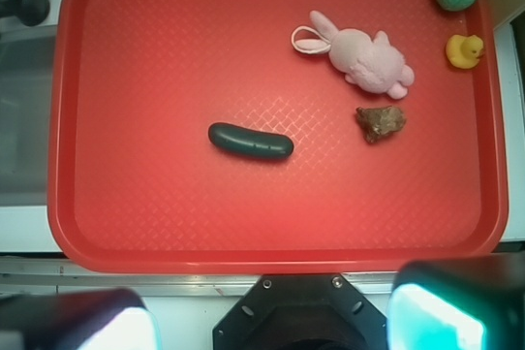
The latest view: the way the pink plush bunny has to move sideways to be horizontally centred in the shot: left.
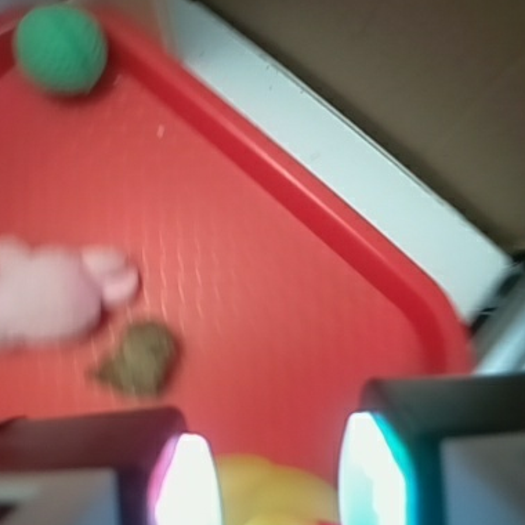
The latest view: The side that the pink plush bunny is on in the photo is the left.
